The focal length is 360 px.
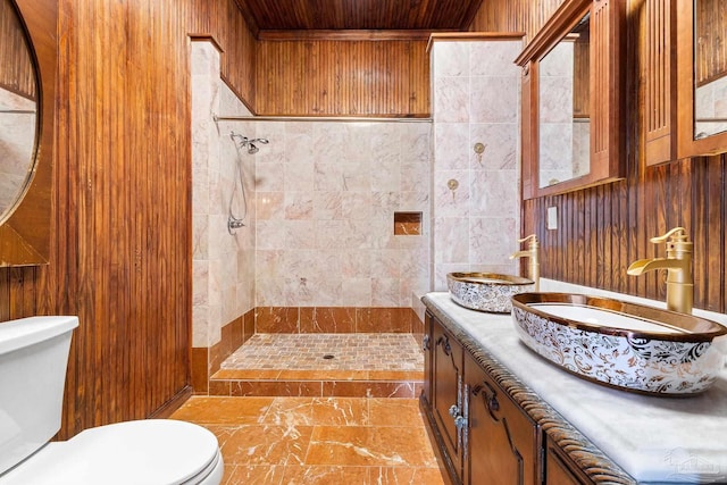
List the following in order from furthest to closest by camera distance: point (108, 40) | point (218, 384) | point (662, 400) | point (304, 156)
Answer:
1. point (304, 156)
2. point (218, 384)
3. point (108, 40)
4. point (662, 400)

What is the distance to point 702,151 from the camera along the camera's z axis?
0.93m

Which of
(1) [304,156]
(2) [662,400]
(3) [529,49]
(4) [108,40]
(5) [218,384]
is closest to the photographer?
(2) [662,400]

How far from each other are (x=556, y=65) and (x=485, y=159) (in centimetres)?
77

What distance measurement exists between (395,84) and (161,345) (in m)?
2.97

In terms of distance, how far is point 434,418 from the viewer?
1743 millimetres

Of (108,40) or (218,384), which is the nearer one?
(108,40)

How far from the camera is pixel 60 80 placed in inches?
51.7

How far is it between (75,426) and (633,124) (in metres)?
2.35

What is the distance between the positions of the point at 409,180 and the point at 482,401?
2.67 m

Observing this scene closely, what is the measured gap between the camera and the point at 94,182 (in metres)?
1.48

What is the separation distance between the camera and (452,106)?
240cm

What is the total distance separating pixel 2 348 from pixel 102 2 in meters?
1.45

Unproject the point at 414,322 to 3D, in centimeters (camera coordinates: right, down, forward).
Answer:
(48, 75, 337)

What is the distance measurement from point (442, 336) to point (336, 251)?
204 centimetres

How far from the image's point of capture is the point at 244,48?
3139 mm

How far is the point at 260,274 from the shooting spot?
3471mm

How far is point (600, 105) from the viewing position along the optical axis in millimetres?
1328

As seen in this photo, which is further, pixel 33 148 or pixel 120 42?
pixel 120 42

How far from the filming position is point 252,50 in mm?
3361

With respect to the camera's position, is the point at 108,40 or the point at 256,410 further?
the point at 256,410

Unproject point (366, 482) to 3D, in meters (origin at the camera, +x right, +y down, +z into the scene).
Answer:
(0.01, 1.05, 1.57)

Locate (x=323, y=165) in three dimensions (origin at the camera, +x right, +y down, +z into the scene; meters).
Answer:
(-0.39, -0.75, 3.46)
